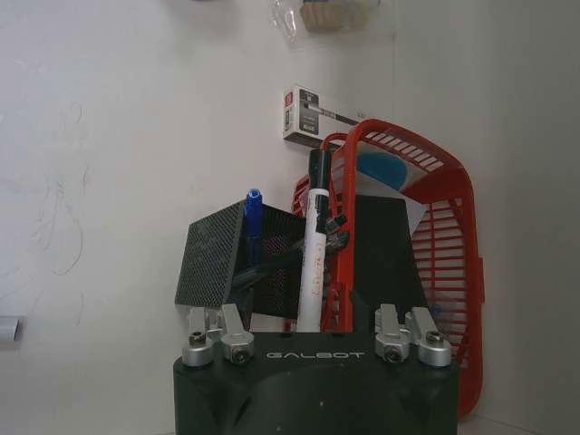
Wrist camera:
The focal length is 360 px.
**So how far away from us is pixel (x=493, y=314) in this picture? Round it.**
Roughly 34 centimeters from the viewpoint.

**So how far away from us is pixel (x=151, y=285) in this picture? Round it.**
Roughly 29 centimeters from the viewpoint.

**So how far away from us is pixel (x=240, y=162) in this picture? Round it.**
Roughly 36 centimeters from the viewpoint.

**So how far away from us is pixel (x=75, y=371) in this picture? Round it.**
Roughly 26 centimeters from the viewpoint.

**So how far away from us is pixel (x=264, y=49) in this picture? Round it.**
Roughly 40 centimeters from the viewpoint.

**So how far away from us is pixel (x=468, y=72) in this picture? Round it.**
Roughly 41 centimeters from the viewpoint.

